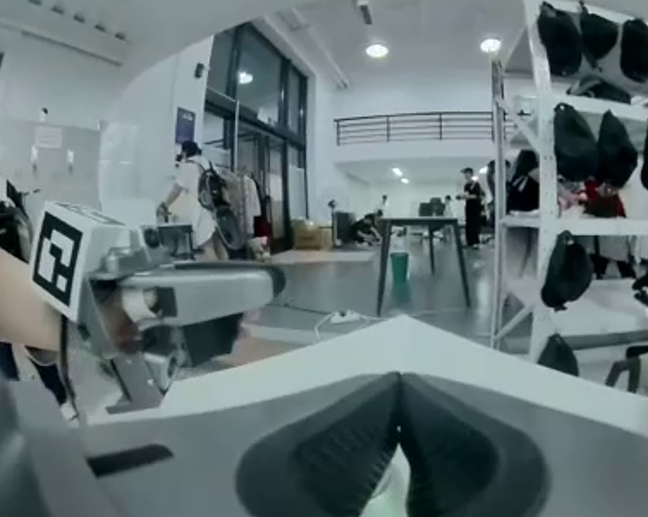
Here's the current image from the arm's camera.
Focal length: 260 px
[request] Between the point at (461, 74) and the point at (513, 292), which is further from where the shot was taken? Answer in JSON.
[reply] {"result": "point at (461, 74)"}
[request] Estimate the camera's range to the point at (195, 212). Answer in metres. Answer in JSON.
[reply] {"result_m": 2.8}
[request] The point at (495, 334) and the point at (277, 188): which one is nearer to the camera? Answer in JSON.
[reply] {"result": "point at (495, 334)"}
